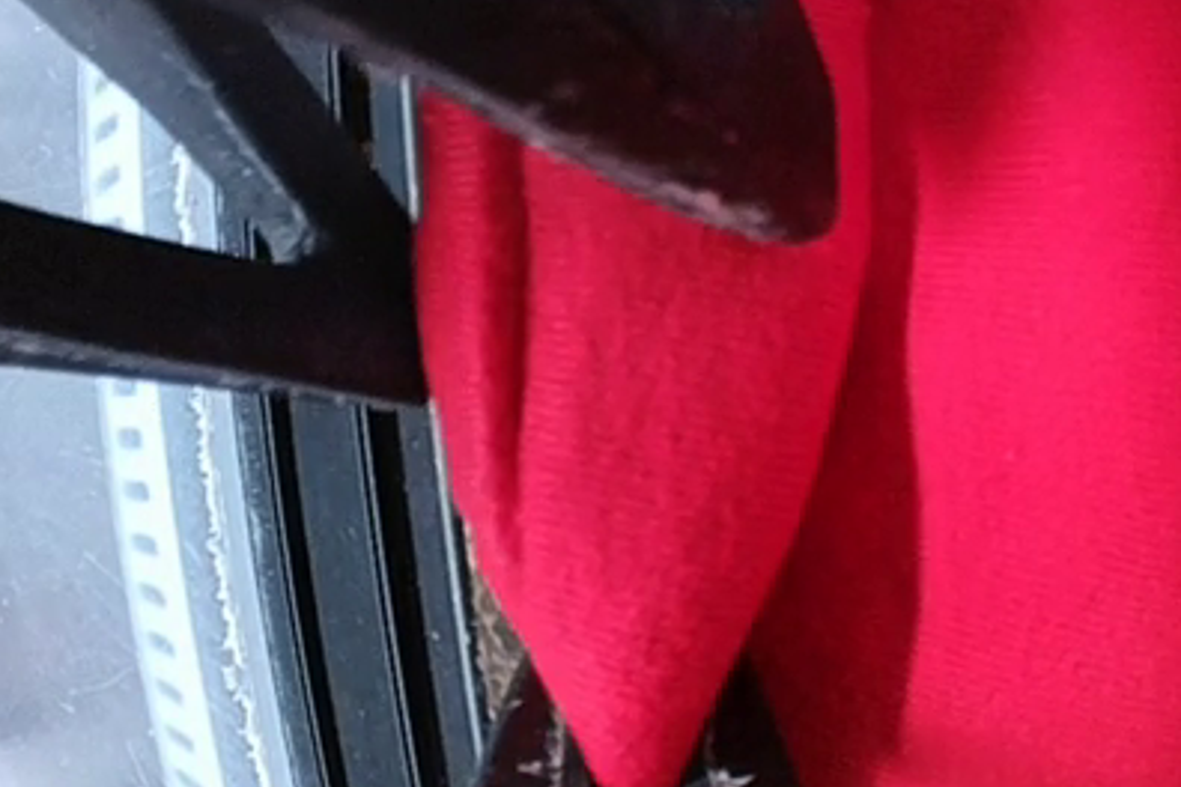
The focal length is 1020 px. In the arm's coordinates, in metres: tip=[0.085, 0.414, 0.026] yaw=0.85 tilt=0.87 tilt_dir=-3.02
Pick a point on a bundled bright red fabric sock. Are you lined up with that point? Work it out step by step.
Bundled bright red fabric sock: at (1137, 499)
Spot straight below the gripper: (718, 666)
Gap right in the image ~ 0.037 m
Gap up in the image ~ 0.020 m
Image right, in the arm's axes = (cos(yaw), sin(yaw)) = (cos(0.85), sin(0.85)) = (0.660, 0.751)
Image up, in the arm's axes = (-sin(yaw), cos(yaw)) = (-0.751, 0.660)
Move = gap right * image right + gap up * image up = 0.037 * (0.660, 0.751) + 0.020 * (-0.751, 0.660) = (0.009, 0.041) m
New position = tip + move = (0.085, 0.414) + (0.009, 0.041) = (0.094, 0.455) m
Distance to move = sqrt(0.009**2 + 0.041**2) = 0.042 m
Lined up (within 0.02 m)? 0.042 >= 0.02, so no
